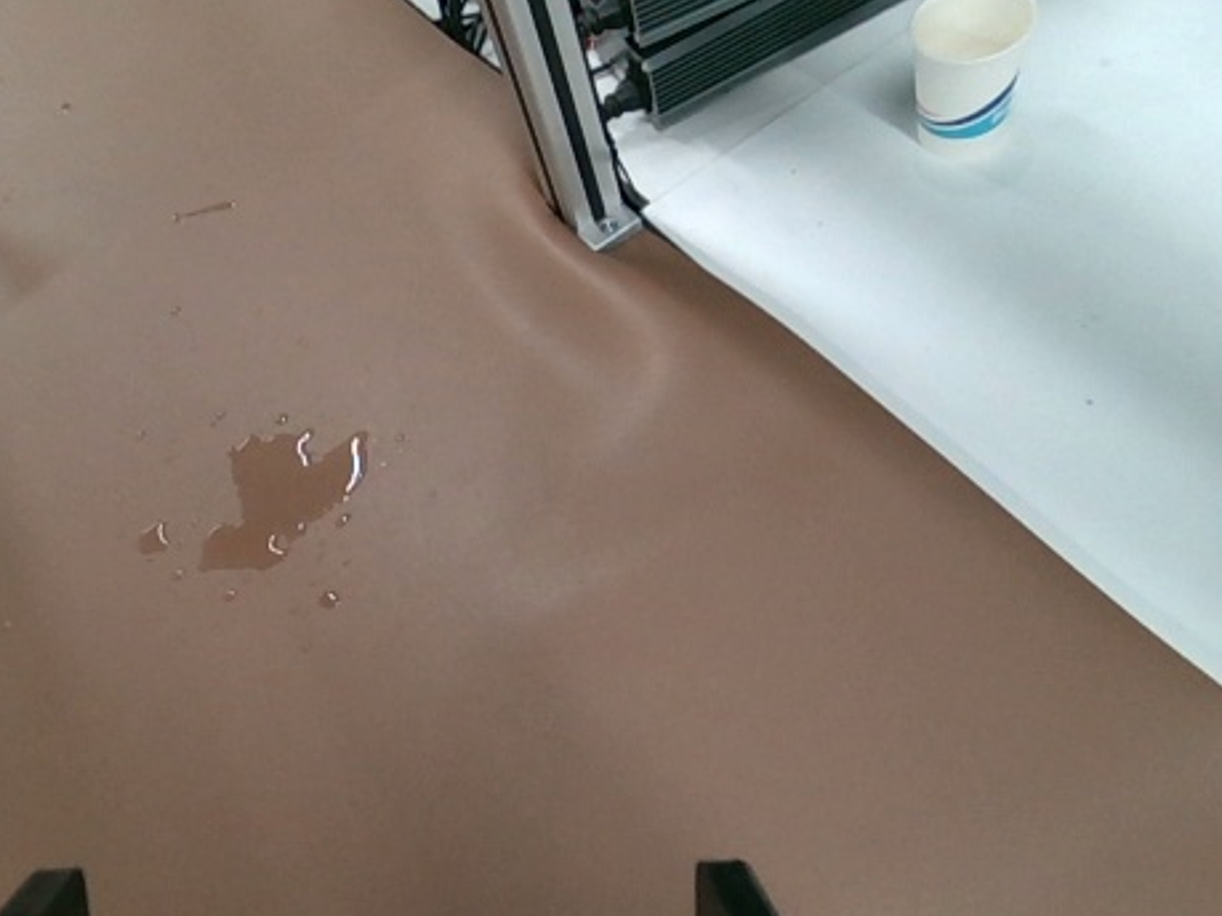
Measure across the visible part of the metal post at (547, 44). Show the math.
Physical size ~ 4.6 cm
Endpoints: (501, 60), (577, 35)
Apparent size = sqrt((577 - 501)**2 + (60 - 35)**2) = 80 px
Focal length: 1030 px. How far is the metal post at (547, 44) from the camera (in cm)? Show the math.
Depth = focal length * physical size / apparent size = 1030 * 4.6 / 80 = 59.2 cm
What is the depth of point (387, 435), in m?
0.69
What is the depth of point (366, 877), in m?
0.55
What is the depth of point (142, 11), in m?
1.07
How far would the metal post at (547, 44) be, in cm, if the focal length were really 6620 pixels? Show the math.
Depth = focal length * physical size / apparent size = 6620 * 4.6 / 80 = 380.6 cm
